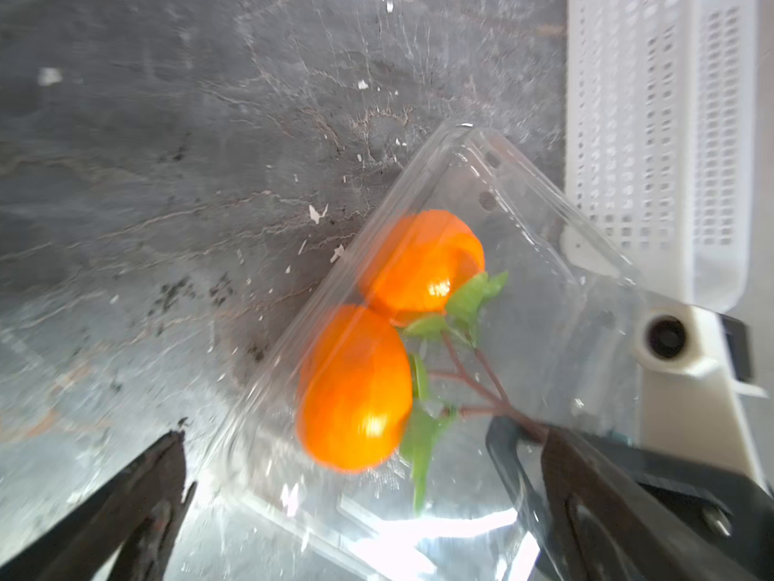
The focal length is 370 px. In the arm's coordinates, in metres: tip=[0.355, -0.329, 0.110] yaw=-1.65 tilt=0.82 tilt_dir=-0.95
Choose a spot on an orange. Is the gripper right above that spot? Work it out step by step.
Orange: at (353, 421)
Going straight down, the gripper lands at: (239, 371)
Error right in the image ≈ 0.022 m
Error up in the image ≈ -0.009 m
Image right, in the arm's axes = (cos(yaw), sin(yaw)) = (cos(-1.65), sin(-1.65)) = (-0.079, -0.997)
Image up, in the arm's axes = (-sin(yaw), cos(yaw)) = (0.997, -0.079)
Move = error right · image right + error up · image up = 0.022 · (-0.079, -0.997) + (-0.009) · (0.997, -0.079) = (-0.011, -0.021) m
Goal = tip + move = (0.355, -0.329) + (-0.011, -0.021) = (0.344, -0.350) m
Distance to move = √((-0.011)² + (-0.021)²) = 0.024 m
Lined up (within 0.02 m)? 0.024 ≥ 0.02, so no
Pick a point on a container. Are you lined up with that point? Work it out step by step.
Container: at (349, 510)
Going straight down, the gripper lands at: (239, 371)
Error right in the image ≈ 0.064 m
Error up in the image ≈ -0.087 m
Image right, in the arm's axes = (cos(yaw), sin(yaw)) = (cos(-1.65), sin(-1.65)) = (-0.079, -0.997)
Image up, in the arm's axes = (-sin(yaw), cos(yaw)) = (0.997, -0.079)
Move = error right · image right + error up · image up = 0.064 · (-0.079, -0.997) + (-0.087) · (0.997, -0.079) = (-0.092, -0.057) m
Goal = tip + move = (0.355, -0.329) + (-0.092, -0.057) = (0.263, -0.386) m
Distance to move = √((-0.092)² + (-0.057)²) = 0.108 m
Lined up (within 0.02 m)? 0.108 ≥ 0.02, so no
